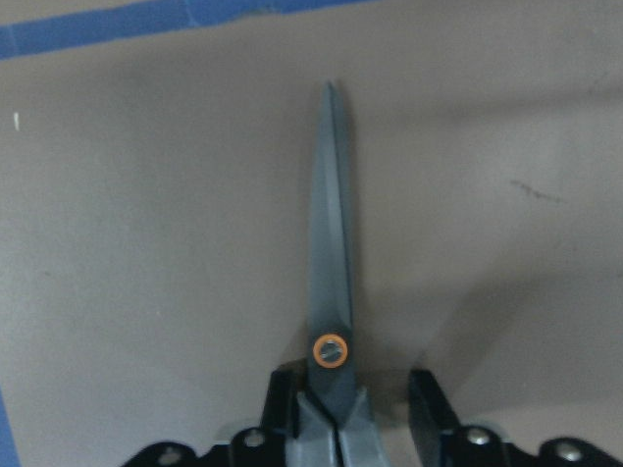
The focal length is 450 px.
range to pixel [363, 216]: 0.145 meters
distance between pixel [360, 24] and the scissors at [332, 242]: 0.067 meters
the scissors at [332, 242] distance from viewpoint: 0.143 meters
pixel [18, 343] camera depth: 0.155 meters
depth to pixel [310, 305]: 0.146 meters
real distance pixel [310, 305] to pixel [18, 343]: 0.101 meters
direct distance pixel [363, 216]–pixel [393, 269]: 0.020 meters
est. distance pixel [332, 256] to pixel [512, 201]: 0.060 meters
